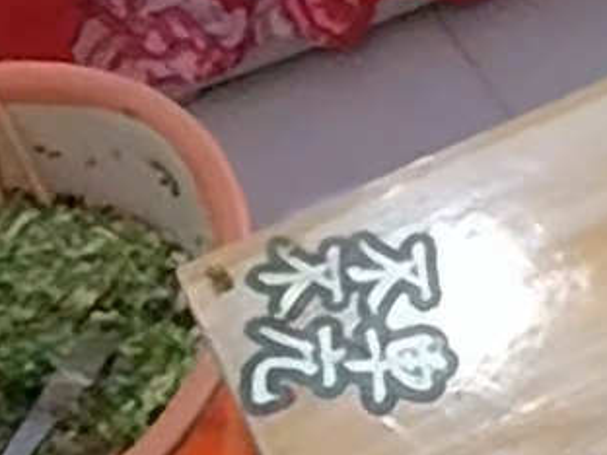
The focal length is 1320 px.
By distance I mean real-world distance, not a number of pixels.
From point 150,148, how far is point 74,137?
61mm

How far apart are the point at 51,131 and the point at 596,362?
41.2 centimetres

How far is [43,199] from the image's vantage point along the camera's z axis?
30.60 inches

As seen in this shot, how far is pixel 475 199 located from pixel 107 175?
0.315 m

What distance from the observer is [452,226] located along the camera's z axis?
0.511m

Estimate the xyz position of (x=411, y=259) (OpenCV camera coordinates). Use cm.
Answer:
(4.1, 1.2, 50.2)

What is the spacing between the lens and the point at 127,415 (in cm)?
69.5

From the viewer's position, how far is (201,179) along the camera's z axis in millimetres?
743

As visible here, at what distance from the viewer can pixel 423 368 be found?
0.474 meters

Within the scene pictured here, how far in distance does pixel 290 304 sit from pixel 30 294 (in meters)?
0.264

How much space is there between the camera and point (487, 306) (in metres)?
0.486

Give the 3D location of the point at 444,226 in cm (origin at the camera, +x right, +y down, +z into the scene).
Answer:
(5.5, -0.1, 51.1)

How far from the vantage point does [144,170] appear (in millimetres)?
749

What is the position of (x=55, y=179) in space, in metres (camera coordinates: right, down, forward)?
(-0.148, -0.029, 0.786)

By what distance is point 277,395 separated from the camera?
1.563ft

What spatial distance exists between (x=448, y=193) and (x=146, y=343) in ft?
0.806

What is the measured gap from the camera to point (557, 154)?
52.6 cm
